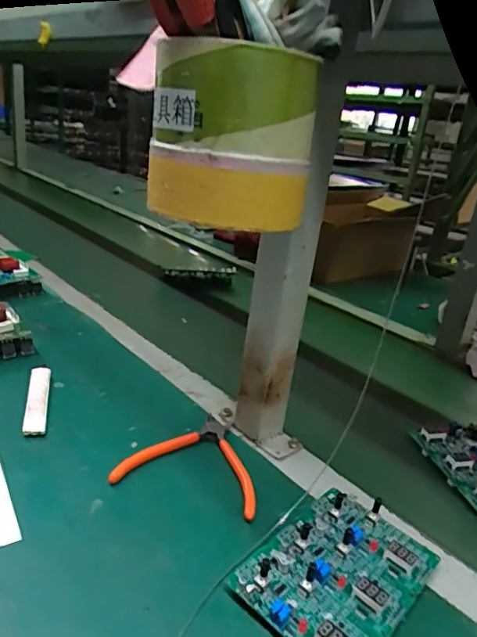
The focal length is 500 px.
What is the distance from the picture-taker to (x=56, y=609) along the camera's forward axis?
1.104 feet

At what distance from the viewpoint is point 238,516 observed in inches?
16.99

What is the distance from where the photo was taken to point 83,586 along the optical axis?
0.356m

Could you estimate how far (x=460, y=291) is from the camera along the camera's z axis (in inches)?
30.50

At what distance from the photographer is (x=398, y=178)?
227.2cm

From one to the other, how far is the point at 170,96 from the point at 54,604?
353mm

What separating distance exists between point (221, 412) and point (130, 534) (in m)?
0.189

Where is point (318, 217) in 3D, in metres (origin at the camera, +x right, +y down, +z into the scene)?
(0.072, -0.092, 0.454)

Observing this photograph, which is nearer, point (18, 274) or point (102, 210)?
point (18, 274)

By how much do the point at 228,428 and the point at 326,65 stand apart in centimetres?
35.7

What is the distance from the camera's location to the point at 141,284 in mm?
1041

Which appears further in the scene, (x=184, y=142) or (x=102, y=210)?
(x=102, y=210)

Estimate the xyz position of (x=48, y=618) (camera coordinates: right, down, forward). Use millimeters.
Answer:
(-125, 197, 330)

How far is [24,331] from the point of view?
62.8 centimetres

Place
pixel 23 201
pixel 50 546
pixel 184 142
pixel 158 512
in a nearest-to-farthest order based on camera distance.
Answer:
pixel 184 142 → pixel 50 546 → pixel 158 512 → pixel 23 201

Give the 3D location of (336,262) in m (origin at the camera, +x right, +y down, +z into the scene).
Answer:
(0.209, -0.119, 1.071)

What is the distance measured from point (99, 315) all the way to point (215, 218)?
0.493 m

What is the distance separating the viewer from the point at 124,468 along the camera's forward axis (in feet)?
1.522

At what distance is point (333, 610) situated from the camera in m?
0.350

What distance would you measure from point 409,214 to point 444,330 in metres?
0.360

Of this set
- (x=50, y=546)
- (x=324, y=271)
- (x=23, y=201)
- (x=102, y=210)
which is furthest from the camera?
(x=102, y=210)

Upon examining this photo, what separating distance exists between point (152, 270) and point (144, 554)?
726 millimetres

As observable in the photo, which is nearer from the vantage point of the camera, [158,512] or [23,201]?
[158,512]
